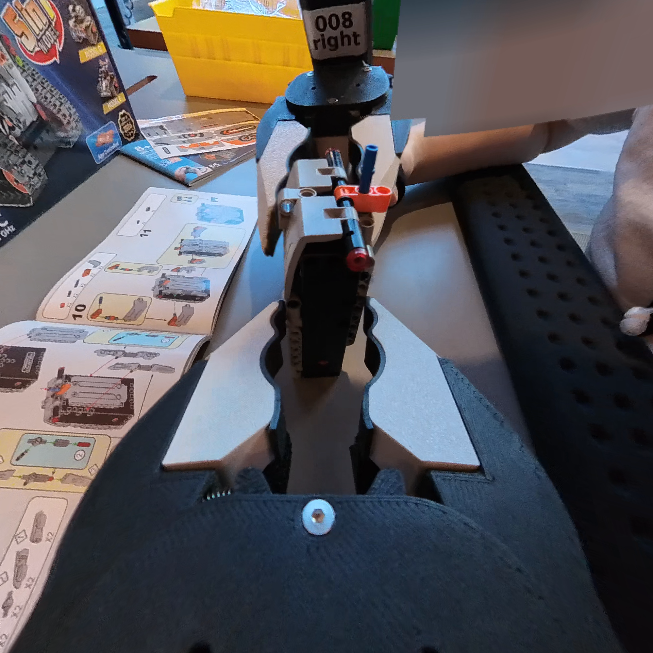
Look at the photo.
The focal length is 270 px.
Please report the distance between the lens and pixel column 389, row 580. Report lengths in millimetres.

43 millimetres

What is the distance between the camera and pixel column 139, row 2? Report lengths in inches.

133.8 inches

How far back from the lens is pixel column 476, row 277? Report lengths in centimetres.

25.3 centimetres

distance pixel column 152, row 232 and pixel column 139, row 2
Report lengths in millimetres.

5471 millimetres

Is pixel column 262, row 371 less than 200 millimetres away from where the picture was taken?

Yes

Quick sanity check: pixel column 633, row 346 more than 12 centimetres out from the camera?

Yes

